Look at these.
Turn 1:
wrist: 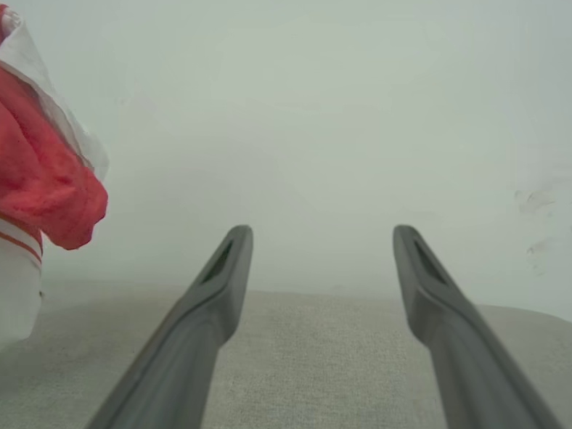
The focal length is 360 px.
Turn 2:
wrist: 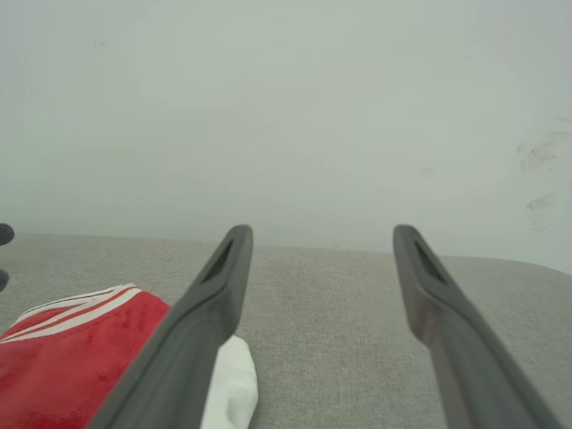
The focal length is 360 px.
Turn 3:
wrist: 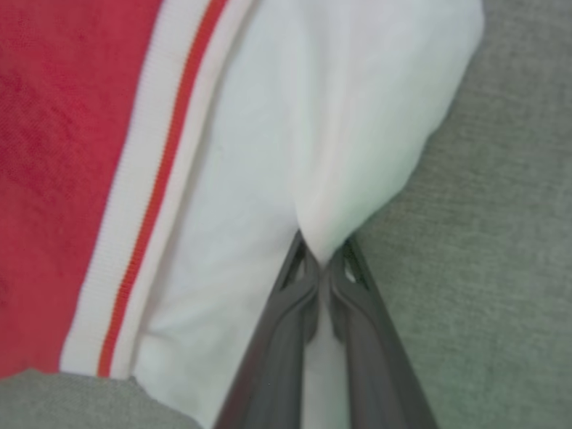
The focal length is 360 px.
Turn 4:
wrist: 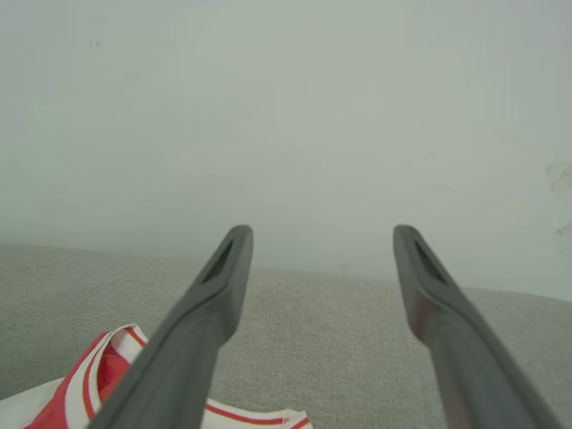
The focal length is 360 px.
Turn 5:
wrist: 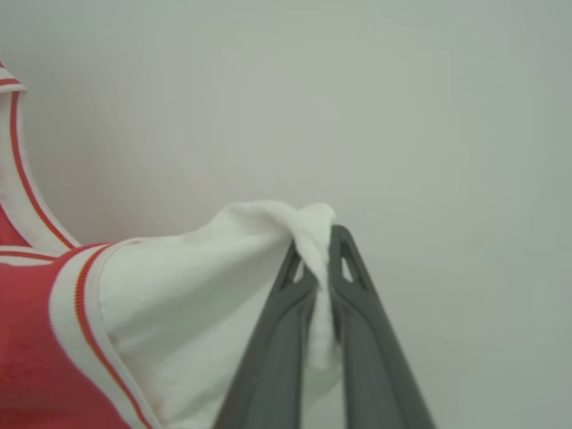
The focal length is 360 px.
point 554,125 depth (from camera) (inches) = 9
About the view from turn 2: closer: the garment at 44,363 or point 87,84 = garment at 44,363
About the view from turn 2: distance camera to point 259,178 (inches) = 25
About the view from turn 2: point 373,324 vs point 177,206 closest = point 373,324
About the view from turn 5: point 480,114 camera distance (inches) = 9
